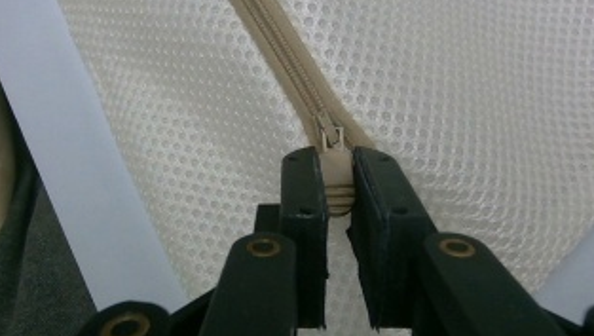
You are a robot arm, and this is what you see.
(1) Could you estimate how far the surface at (367, 44) is from the camera? A rough figure will do.
Solution: 126 millimeters
(2) Find the distance between the surface at (367, 44) and the closed zipper @ (264, 33). A rough figure will do.
Solution: 34 millimeters
(3) Which object, the closed zipper @ (264, 33) or the surface at (188, 329), has more distance to the camera?
Solution: the closed zipper @ (264, 33)
(4) How far is the surface at (471, 190) from me, looking through this camera? A rough figure will do.
Solution: 108 millimeters
